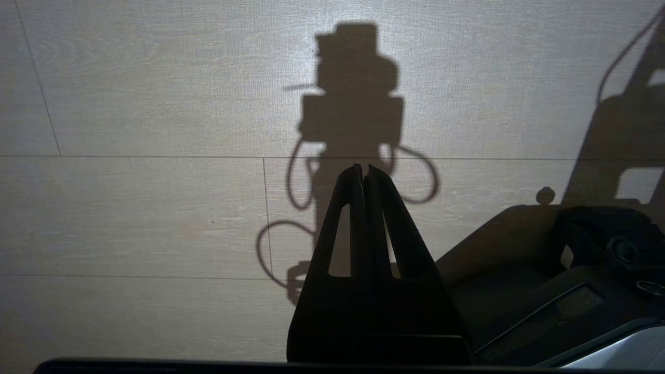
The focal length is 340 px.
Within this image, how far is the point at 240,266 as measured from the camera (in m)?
0.51

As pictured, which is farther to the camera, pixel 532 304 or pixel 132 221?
pixel 132 221

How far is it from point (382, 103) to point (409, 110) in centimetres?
3.6

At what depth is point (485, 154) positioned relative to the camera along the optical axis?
0.45 metres

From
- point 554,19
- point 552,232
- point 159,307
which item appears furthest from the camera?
point 159,307

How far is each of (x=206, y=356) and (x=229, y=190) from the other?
1.038 ft

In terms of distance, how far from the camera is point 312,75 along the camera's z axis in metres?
0.41

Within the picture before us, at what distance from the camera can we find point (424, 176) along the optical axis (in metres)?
0.46

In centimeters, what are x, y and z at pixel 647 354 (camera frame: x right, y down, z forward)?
(23.5, 12.2, 25.0)

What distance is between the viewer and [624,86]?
41.2cm

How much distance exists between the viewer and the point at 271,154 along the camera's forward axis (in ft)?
1.48

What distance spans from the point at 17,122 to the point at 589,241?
732mm

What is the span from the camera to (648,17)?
0.39m

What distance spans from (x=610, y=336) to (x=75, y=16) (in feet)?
2.04

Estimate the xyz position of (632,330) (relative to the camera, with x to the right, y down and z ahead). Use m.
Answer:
(0.220, 0.103, 0.246)

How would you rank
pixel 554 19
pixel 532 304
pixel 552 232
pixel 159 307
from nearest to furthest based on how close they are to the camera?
pixel 532 304
pixel 554 19
pixel 552 232
pixel 159 307

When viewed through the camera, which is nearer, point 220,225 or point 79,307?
point 220,225

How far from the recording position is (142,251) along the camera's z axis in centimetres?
50.8

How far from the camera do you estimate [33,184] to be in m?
0.48

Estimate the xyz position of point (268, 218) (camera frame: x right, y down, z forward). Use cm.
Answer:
(-9.1, 4.0, 48.2)

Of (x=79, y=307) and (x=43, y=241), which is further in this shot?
(x=79, y=307)

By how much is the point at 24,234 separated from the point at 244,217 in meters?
0.34

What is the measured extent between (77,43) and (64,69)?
3.9cm
